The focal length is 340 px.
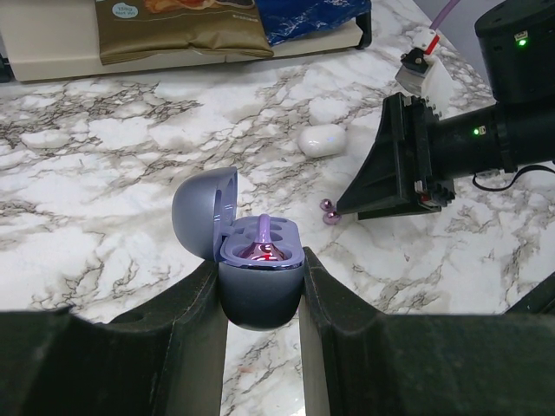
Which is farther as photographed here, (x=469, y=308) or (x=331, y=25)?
(x=331, y=25)

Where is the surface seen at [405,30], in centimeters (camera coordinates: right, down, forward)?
(24.0, -34.7, 64.4)

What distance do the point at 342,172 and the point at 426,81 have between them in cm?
13.9

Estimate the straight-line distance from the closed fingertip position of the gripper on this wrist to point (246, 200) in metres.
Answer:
0.218

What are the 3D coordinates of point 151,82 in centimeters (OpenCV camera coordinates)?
(-15.2, -15.3, 39.8)

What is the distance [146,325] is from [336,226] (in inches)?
14.05

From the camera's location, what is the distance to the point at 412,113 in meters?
0.311

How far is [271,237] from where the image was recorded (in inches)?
5.01

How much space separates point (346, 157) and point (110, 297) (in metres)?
0.310

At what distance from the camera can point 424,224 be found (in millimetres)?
424

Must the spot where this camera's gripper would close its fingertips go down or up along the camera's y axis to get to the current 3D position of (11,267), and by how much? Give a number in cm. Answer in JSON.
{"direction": "down", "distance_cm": 2.5}

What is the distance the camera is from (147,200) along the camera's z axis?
33.0 cm

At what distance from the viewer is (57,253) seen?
28.3 cm

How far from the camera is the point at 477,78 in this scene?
0.641 meters

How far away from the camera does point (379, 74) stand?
54.9cm

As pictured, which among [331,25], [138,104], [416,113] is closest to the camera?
[416,113]

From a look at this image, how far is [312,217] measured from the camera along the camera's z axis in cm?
37.9

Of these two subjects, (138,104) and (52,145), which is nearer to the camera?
(52,145)

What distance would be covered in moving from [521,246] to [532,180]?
0.483 ft

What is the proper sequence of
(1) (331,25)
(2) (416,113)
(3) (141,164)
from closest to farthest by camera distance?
(2) (416,113) → (3) (141,164) → (1) (331,25)

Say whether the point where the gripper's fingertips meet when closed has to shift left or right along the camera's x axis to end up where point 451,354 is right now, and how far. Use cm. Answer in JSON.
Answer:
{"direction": "right", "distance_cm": 2.3}

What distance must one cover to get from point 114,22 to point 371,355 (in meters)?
0.451

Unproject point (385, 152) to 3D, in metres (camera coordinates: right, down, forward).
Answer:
(0.101, -0.057, 0.323)

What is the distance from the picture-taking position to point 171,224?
32.5 cm

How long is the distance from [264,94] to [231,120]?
0.225 feet

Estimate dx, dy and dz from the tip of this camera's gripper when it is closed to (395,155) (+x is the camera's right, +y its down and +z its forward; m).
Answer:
(0.110, -0.069, 0.153)

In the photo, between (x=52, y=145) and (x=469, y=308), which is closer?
(x=52, y=145)
